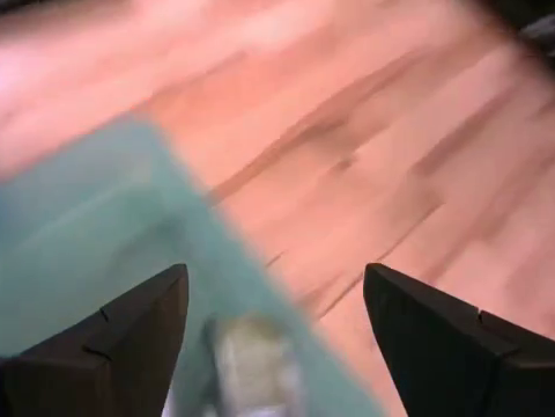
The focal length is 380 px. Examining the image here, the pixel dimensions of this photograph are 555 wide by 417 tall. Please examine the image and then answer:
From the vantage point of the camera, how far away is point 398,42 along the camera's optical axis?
0.434 metres

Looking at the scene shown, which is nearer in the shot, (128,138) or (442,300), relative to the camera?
(442,300)

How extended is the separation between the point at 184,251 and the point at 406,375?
0.684ft

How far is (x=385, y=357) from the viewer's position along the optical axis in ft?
0.317

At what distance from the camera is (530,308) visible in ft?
1.136

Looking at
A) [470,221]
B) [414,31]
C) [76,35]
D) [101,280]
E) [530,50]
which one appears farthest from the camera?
[530,50]

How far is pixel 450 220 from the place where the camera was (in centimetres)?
35.7

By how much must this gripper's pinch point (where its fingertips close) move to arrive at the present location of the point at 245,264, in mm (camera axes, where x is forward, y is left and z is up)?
(172, 25, -22)

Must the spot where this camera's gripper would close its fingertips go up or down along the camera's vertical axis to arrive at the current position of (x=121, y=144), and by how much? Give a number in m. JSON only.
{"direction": "up", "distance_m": 0.071}

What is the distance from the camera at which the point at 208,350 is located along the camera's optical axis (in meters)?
0.251

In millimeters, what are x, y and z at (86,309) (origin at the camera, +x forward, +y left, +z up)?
(237, 127, -67)

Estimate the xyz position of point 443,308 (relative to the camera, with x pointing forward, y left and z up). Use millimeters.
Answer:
(79, -33, -20)

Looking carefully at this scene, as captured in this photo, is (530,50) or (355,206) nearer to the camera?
(355,206)

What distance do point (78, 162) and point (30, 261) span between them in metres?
0.080

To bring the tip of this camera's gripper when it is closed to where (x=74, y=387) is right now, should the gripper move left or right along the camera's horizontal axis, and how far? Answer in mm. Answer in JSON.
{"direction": "left", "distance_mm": 27}

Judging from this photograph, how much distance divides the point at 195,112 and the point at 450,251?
0.837ft

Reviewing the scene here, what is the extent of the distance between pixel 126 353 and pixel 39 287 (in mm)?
219

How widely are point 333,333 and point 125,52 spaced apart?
29.3 cm

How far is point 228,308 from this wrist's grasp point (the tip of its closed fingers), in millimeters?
168

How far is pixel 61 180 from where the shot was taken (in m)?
0.263

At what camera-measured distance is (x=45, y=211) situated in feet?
0.825

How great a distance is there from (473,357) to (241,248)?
8.96 inches

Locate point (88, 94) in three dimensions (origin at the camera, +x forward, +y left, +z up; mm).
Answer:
(295, 156, 94)

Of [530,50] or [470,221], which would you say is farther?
[530,50]

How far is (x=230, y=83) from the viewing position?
0.342 meters

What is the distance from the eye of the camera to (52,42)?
0.304 meters

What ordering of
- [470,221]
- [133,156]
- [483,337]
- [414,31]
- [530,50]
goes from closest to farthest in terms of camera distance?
[483,337], [133,156], [470,221], [414,31], [530,50]
